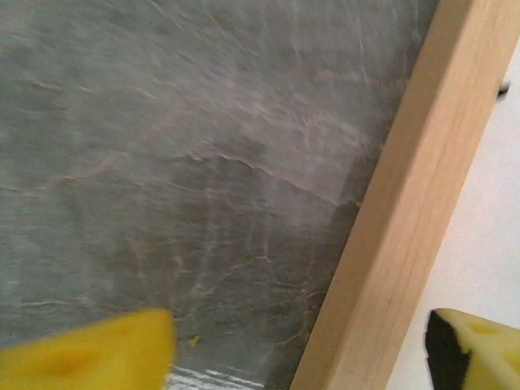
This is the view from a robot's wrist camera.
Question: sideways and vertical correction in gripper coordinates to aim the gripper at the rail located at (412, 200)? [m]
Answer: right by 0.033 and up by 0.022

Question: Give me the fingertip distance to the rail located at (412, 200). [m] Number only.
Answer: 0.049

